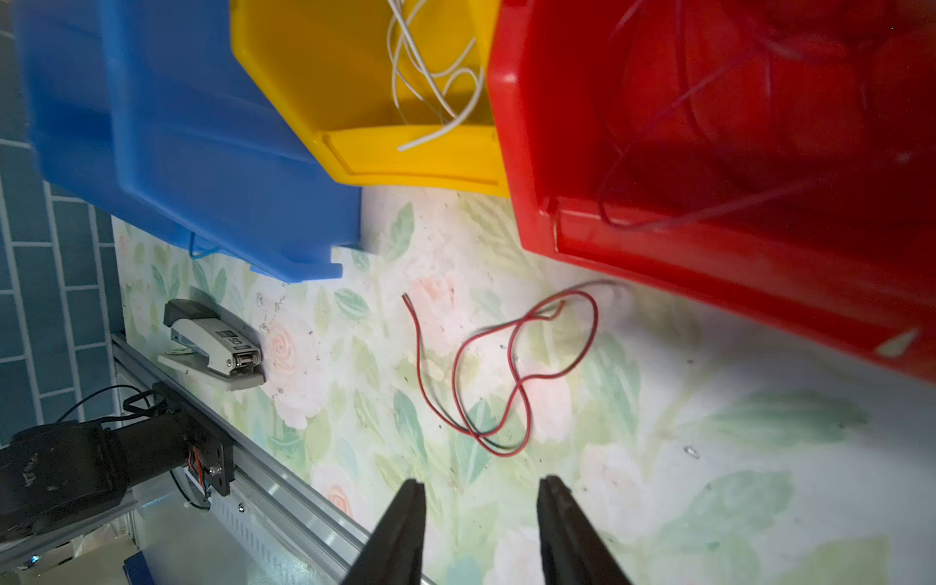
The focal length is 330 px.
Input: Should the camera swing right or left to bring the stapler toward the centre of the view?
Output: Left
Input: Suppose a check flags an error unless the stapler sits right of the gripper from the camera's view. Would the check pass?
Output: No
